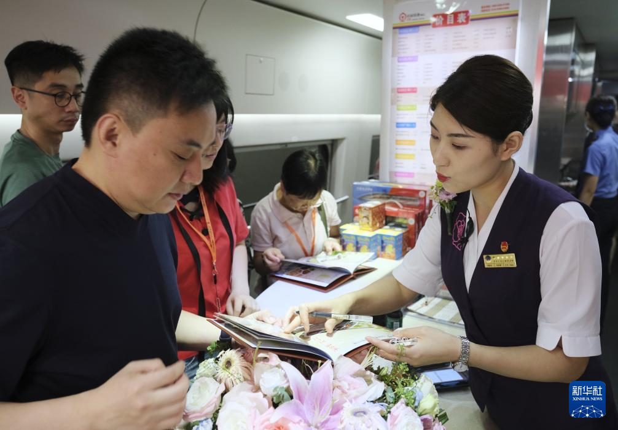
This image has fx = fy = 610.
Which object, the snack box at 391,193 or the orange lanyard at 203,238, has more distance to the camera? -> The snack box
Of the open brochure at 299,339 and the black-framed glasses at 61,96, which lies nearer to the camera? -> The open brochure
